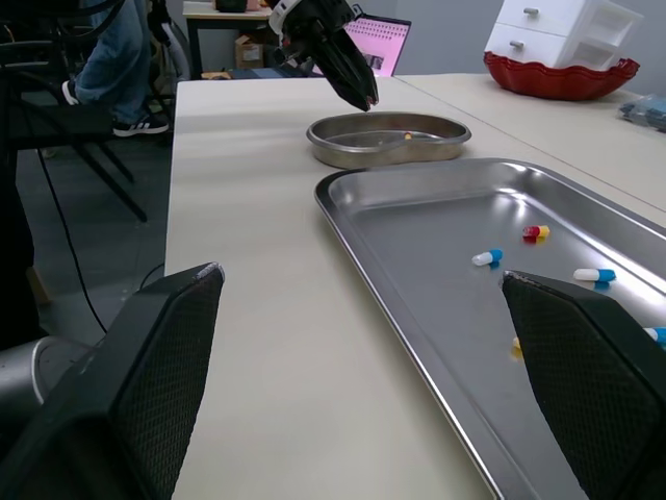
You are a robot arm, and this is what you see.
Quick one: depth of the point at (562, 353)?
about 77 millimetres
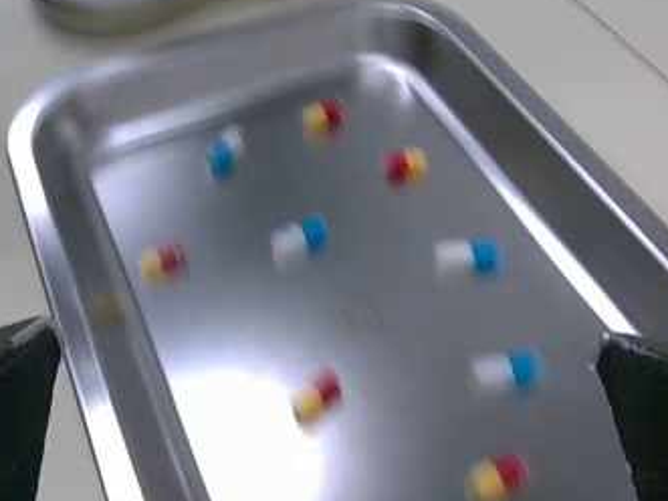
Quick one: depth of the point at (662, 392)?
about 89 millimetres
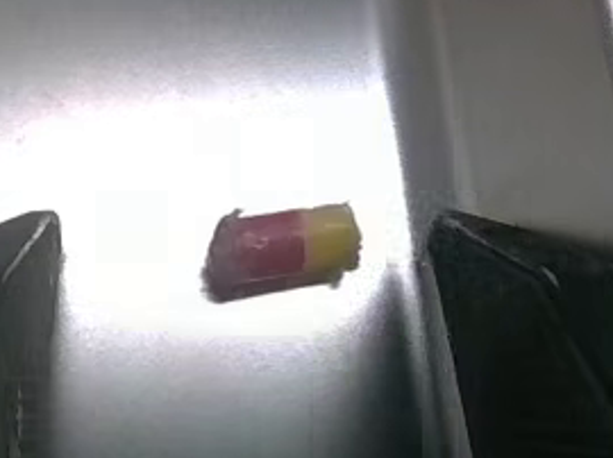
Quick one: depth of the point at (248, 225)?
about 101 millimetres
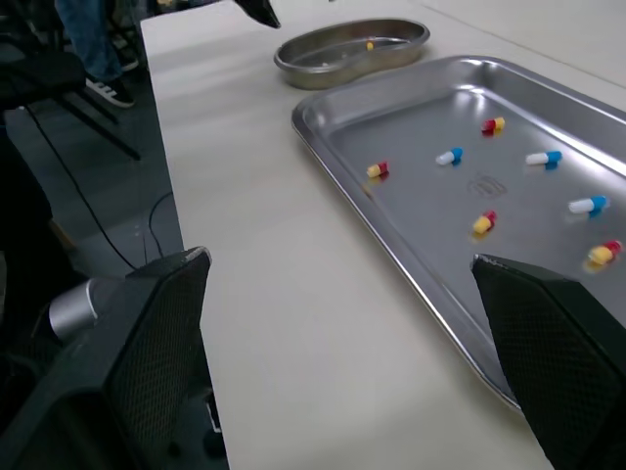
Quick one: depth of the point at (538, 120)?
about 313 millimetres
